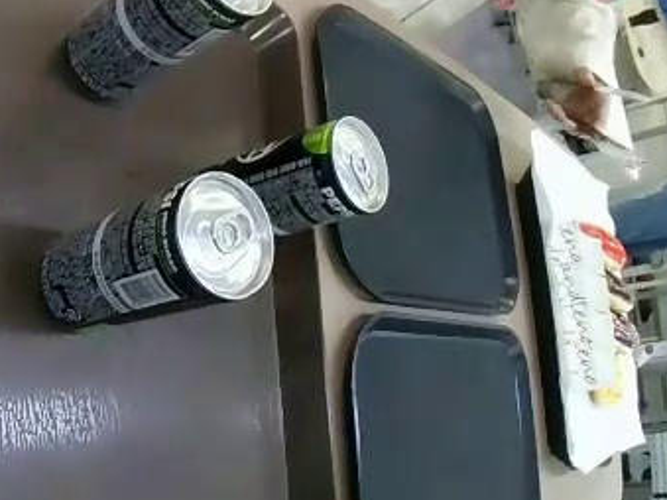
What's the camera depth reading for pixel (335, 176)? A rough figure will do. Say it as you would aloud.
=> Fourteen inches.
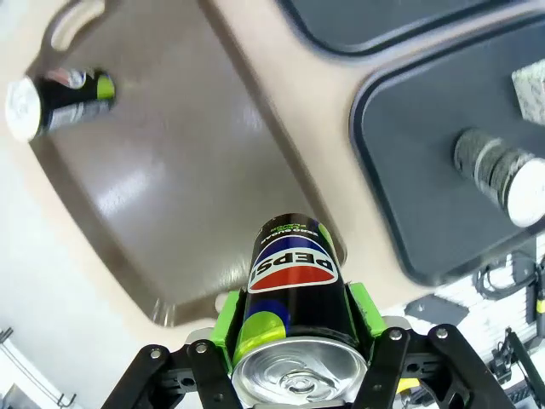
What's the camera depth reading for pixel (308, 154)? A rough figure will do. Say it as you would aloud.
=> Twelve inches.
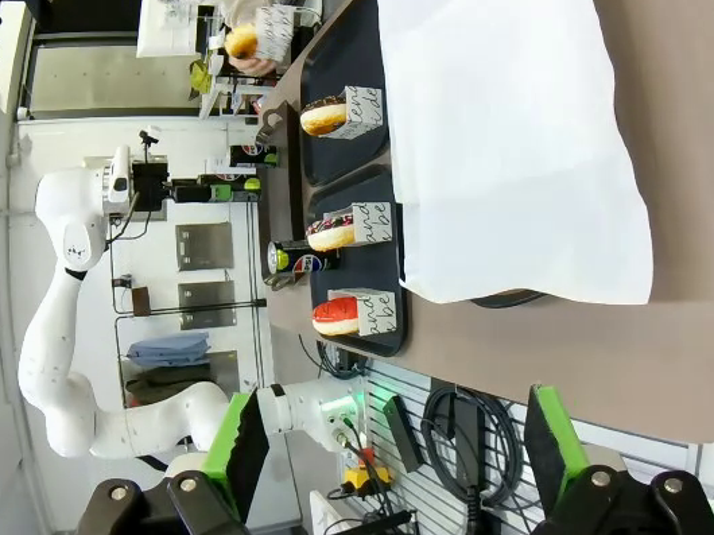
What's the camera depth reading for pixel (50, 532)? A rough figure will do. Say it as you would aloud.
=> One hundred twenty-five inches.
